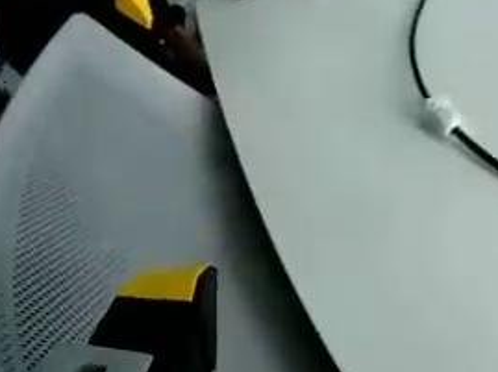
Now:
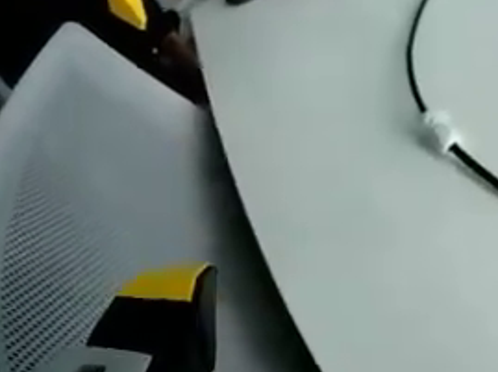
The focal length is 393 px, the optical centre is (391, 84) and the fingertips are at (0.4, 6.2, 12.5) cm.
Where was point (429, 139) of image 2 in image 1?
[431, 123]
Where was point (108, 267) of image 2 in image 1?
[117, 257]
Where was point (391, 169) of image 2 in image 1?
[394, 154]
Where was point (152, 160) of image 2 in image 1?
[159, 151]
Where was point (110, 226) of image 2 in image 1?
[118, 215]
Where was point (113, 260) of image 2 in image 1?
[122, 250]
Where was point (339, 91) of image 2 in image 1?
[344, 80]
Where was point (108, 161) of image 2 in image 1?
[116, 151]
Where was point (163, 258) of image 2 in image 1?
[169, 249]
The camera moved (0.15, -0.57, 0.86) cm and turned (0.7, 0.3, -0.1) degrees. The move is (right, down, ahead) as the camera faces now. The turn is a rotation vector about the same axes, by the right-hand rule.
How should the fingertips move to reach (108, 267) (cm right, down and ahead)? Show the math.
Match in image 1: (117, 257)
Lens distortion: too large to triangulate
Estimated depth ≈ 17.4 cm
Right of the camera ≈ -17.4 cm
Down from the camera ≈ 11.2 cm
Offset = (right, down, depth) − fingertips = (-17.4, 11.2, 17.4) − (0.4, 6.2, 12.5) = (-17.8, 5.0, 4.9) cm
Would the fingertips close on that exact spot? no
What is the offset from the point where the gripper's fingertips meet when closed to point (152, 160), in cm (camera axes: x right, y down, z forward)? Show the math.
Match in image 1: (159, 151)
Lens distortion: too large to triangulate
Estimated depth ≈ 29.2 cm
Right of the camera ≈ -20.8 cm
Down from the camera ≈ 6.6 cm
Offset = (right, down, depth) − fingertips = (-20.8, 6.6, 29.2) − (0.4, 6.2, 12.5) = (-21.2, 0.4, 16.7) cm
Would the fingertips close on that exact spot? no
